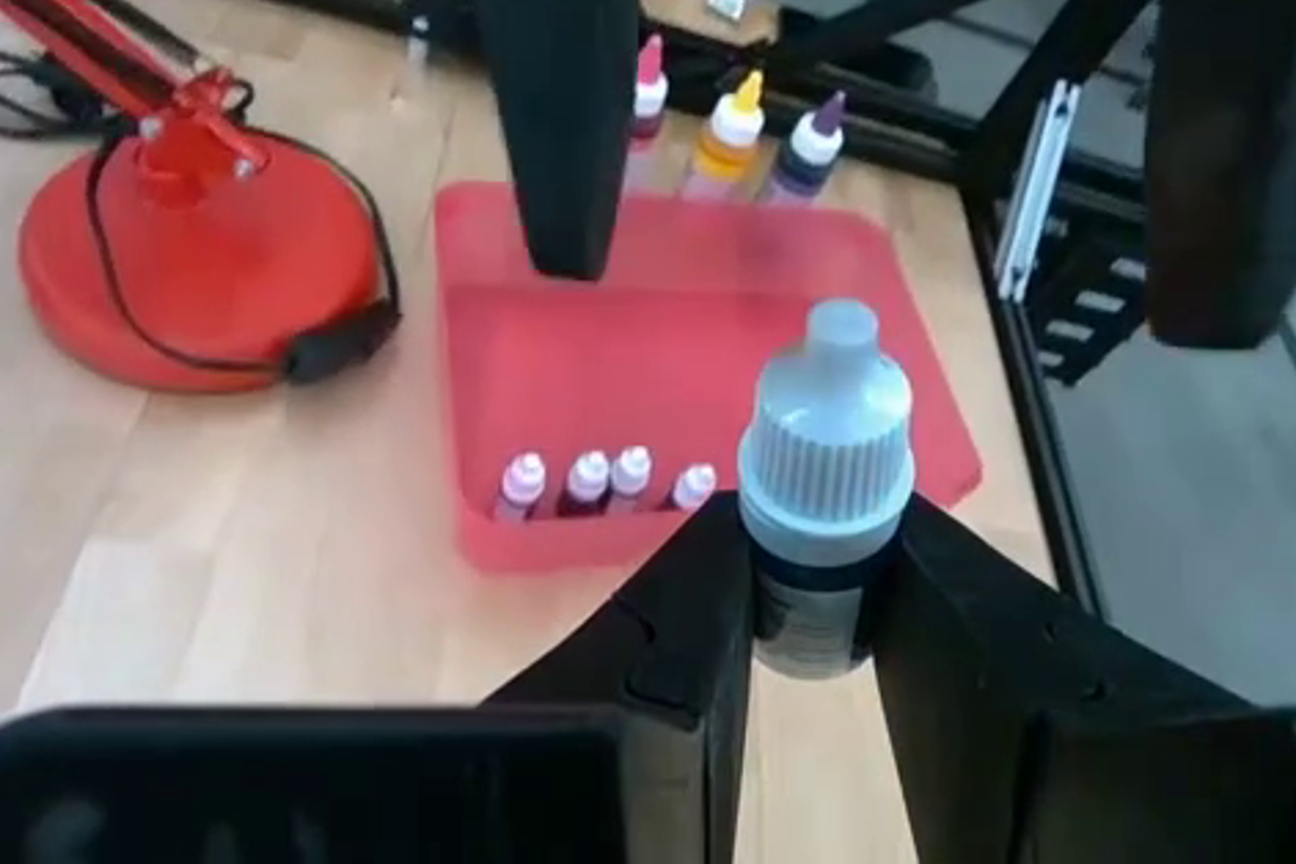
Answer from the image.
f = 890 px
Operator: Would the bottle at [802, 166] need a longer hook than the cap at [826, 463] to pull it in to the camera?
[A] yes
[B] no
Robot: [A]
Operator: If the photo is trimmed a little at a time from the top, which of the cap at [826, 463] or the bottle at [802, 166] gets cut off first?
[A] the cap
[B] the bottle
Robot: [B]
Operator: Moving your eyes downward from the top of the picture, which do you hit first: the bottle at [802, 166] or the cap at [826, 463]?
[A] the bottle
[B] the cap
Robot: [A]
